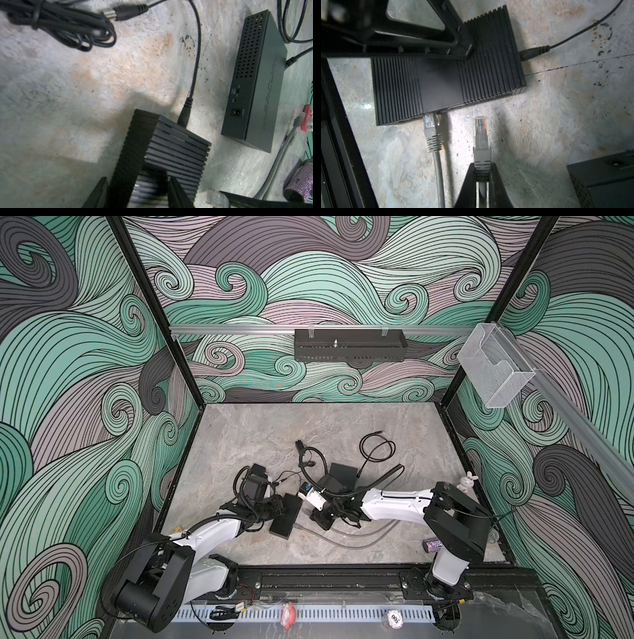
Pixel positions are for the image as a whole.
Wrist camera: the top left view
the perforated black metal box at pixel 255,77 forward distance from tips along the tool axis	0.101 m.
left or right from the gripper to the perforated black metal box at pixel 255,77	Right.
